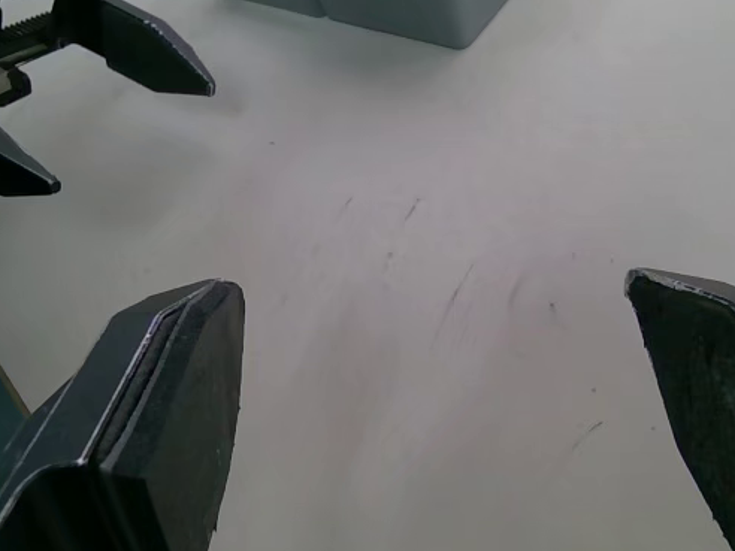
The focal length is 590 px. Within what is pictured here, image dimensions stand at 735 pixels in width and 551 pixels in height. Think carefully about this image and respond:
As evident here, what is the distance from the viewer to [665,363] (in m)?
0.09

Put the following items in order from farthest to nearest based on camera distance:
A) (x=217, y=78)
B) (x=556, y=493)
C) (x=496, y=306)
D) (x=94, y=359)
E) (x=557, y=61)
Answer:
(x=217, y=78), (x=557, y=61), (x=496, y=306), (x=556, y=493), (x=94, y=359)

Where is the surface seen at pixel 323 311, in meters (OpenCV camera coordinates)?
(-0.013, 0.011, 0.181)

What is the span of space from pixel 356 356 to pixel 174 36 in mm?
151

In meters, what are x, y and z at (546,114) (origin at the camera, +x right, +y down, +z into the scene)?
(0.058, -0.053, 0.190)

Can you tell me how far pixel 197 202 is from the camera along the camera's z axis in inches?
8.79

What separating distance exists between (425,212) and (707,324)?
116 millimetres

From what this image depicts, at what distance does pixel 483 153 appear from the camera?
0.19m

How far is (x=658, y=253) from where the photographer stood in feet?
0.50

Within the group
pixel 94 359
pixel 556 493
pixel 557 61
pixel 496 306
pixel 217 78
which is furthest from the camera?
pixel 217 78

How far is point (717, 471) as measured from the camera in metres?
0.08

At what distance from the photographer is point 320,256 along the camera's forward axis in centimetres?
19.2

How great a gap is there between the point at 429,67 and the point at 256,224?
0.09 meters

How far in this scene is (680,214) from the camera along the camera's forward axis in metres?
0.16

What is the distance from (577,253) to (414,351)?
2.08 inches

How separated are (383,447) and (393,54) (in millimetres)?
154

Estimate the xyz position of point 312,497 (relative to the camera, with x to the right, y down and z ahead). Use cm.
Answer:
(-1.4, 5.7, 15.1)

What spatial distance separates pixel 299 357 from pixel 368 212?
2.10 inches

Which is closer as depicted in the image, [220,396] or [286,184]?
[220,396]

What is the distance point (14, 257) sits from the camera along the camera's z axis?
9.56 inches

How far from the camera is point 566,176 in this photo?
6.91 inches

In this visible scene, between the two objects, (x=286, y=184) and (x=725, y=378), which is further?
(x=286, y=184)

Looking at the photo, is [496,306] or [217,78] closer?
[496,306]
